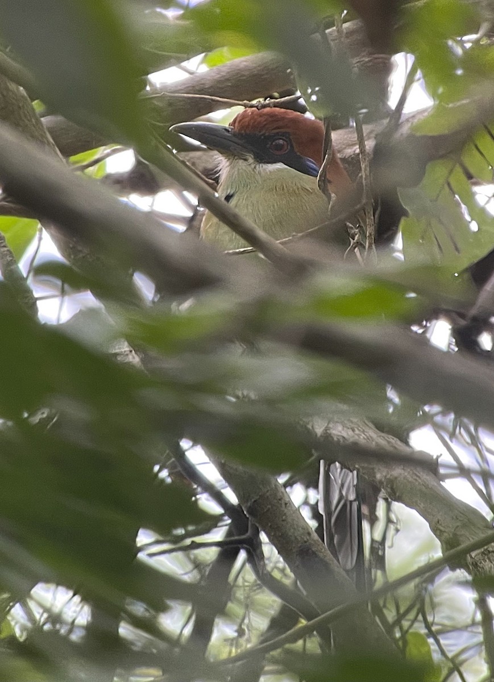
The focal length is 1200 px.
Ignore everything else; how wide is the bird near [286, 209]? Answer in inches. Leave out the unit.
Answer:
2.8
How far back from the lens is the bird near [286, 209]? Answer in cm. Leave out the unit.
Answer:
53.9
